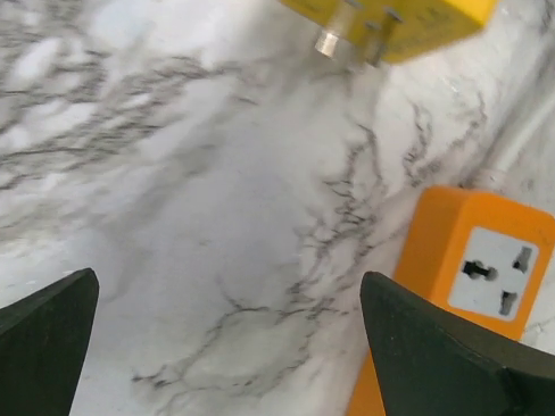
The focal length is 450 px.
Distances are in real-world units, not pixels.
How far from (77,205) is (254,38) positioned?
9.7cm

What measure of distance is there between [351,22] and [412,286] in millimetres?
110

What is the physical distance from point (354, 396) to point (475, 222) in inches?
3.86

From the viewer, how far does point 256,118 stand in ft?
0.61

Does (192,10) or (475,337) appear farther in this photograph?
(192,10)

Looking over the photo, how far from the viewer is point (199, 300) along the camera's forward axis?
189 millimetres

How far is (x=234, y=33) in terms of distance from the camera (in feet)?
0.59

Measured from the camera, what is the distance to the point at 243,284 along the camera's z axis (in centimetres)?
19.3

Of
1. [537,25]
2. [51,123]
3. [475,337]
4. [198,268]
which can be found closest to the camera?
[475,337]

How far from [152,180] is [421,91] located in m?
0.12

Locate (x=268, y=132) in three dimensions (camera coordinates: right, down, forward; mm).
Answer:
(-4, -31, 188)

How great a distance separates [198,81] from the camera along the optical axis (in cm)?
17.8

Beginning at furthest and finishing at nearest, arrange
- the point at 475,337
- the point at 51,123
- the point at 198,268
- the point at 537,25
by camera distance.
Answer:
1. the point at 537,25
2. the point at 198,268
3. the point at 51,123
4. the point at 475,337

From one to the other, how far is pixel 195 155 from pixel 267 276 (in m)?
0.06

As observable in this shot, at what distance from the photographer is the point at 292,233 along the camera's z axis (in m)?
0.20

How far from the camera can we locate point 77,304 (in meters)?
0.13

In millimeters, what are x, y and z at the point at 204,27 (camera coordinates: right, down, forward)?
(-29, -71, 177)

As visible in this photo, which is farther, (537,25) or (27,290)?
(537,25)

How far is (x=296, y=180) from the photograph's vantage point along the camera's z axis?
193mm

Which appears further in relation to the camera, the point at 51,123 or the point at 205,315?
the point at 205,315

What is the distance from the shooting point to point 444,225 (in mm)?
186

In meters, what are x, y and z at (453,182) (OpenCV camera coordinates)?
(0.081, -0.012, 0.212)

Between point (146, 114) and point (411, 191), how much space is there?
12.1 centimetres
